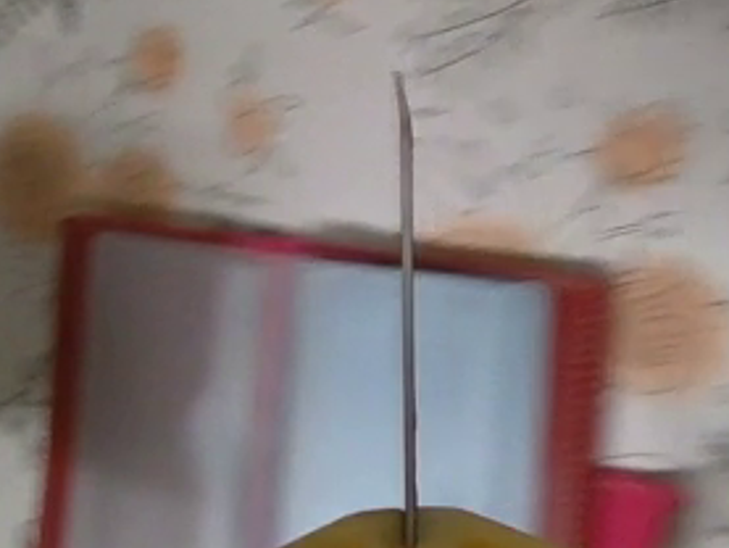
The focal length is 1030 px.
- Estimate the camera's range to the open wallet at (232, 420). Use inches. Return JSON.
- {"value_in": 10.8}
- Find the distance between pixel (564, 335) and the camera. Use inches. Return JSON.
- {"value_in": 9.0}
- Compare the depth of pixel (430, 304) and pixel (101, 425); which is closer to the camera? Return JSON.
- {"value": "pixel (430, 304)"}
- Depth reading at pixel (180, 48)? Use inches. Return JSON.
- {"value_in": 11.0}
